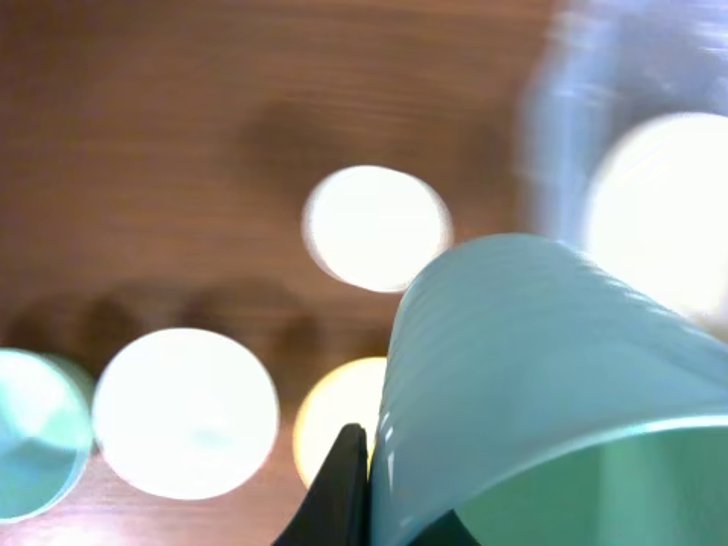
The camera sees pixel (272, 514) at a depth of 15 in.
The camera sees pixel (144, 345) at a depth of 14 in.
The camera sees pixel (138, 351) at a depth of 14 in.
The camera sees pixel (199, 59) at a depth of 15 in.
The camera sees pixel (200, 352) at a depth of 14 in.
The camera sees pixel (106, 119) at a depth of 15 in.
